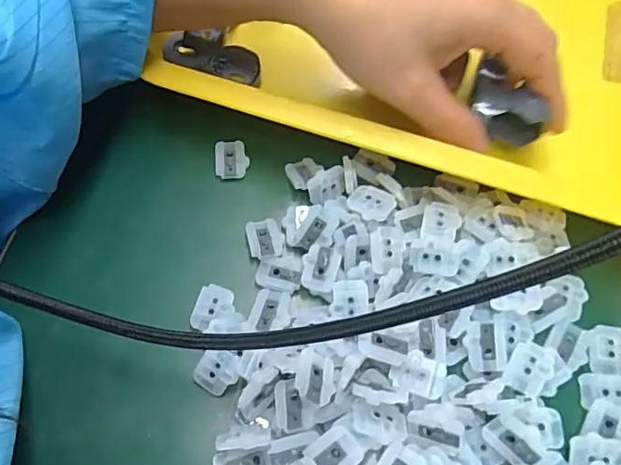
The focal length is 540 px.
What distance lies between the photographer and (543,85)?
0.840 feet

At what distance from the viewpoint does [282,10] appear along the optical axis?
0.802 feet

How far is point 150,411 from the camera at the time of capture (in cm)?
22.6

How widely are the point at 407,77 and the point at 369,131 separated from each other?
2.9 cm

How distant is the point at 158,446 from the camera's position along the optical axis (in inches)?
8.64

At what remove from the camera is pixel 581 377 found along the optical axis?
24.2cm

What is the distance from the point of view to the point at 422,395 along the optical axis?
0.223 m

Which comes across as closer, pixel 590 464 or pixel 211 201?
pixel 590 464

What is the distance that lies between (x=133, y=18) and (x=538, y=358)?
23.0cm

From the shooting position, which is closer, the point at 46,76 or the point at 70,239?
the point at 46,76

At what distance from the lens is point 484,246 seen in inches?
9.92

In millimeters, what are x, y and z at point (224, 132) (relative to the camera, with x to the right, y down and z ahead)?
(-46, -54, 288)

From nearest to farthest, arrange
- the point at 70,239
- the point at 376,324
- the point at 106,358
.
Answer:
the point at 376,324 < the point at 106,358 < the point at 70,239

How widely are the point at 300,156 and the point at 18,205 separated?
14.1 cm

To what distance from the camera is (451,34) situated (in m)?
0.233

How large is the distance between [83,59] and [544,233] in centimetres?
23.3

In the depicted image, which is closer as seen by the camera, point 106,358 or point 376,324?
point 376,324

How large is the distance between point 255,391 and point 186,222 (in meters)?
0.098

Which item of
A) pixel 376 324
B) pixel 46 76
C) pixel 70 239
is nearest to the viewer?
pixel 376 324

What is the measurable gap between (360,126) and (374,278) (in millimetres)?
72

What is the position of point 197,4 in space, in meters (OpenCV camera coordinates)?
(-0.052, -0.105, 0.244)

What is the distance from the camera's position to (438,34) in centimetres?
23.2

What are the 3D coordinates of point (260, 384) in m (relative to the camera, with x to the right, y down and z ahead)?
(-0.020, 0.062, 0.216)
